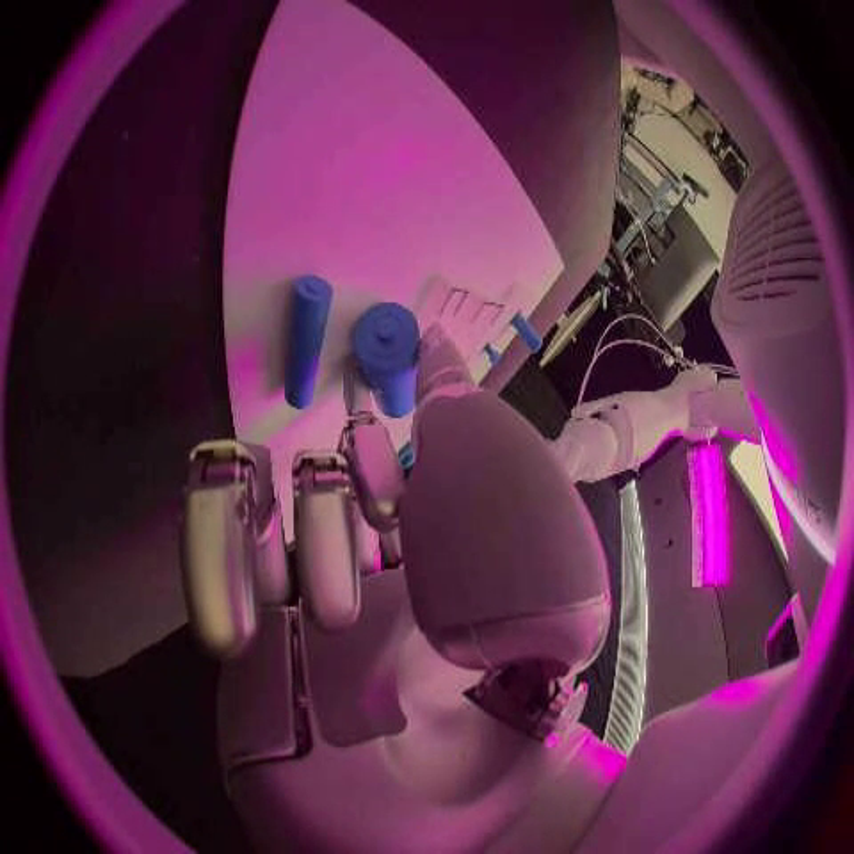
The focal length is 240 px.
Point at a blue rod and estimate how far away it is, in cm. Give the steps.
Position in the image: (305, 340)
Edge pixels: (295, 408), (314, 276)
Size in pixels = √((314 − 295)² + (408 − 276)²) = 133 px
True size ≈ 4.8 cm
Depth = focal length × true size ÷ size in pixels = 240 × 4.8 ÷ 133 = 8.7 cm
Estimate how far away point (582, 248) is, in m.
0.28
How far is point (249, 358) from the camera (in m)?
0.08
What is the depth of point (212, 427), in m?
0.09
